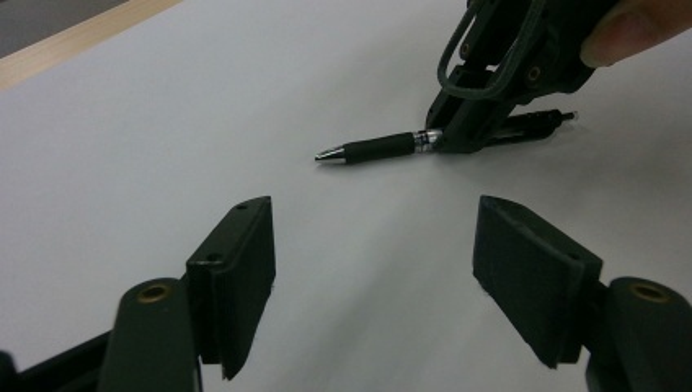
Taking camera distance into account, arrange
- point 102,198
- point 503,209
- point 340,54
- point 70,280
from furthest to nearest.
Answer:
point 340,54, point 102,198, point 70,280, point 503,209

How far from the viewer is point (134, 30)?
29.4 cm

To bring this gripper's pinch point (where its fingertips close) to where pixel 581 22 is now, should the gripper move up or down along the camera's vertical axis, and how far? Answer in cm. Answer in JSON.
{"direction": "up", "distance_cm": 7.0}

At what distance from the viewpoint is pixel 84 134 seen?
0.225 meters

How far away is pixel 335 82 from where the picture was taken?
0.244m

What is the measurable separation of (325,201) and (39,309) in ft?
0.461

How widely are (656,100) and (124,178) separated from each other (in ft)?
1.070

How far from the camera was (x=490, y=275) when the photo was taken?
9.5 cm

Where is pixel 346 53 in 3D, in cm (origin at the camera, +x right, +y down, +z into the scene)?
(0.0, -10.6, 26.3)

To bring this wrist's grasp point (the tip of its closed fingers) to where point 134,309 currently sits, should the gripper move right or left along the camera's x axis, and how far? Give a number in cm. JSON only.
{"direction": "left", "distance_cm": 4.7}

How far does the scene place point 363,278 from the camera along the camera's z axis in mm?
162

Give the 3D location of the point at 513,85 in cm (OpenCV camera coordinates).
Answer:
(7.2, -4.8, 15.3)

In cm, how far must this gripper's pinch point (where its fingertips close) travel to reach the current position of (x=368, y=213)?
6.9

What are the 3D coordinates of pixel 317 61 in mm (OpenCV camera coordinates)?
(-21, -99, 258)

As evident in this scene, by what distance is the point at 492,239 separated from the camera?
0.308ft

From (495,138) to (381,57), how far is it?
0.106 m

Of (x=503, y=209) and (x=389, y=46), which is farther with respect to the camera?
(x=389, y=46)

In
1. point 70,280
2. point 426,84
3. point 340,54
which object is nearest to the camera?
point 70,280

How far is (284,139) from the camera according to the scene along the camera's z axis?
8.46 inches

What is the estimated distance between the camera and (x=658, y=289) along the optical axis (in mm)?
66

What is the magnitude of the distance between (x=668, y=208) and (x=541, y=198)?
0.200 ft

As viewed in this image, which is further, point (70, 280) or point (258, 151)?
point (258, 151)

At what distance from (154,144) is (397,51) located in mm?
178

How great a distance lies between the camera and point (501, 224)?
3.51 inches

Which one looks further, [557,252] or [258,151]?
[258,151]

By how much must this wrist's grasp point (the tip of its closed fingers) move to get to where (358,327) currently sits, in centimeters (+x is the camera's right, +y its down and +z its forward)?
(-0.4, 4.8, 3.7)

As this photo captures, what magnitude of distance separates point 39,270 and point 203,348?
15.8cm
